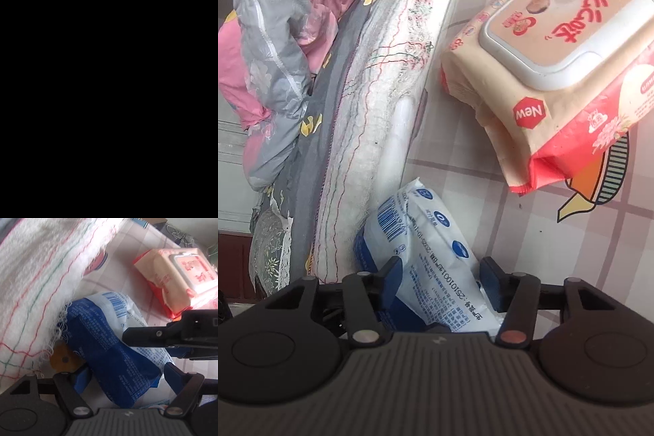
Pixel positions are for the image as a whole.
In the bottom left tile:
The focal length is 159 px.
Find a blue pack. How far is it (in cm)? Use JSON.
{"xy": [110, 344], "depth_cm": 14.1}
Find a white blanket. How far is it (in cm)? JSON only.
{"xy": [27, 285], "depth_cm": 11.3}
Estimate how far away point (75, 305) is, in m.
0.146
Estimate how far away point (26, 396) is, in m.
0.059
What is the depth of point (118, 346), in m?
0.143
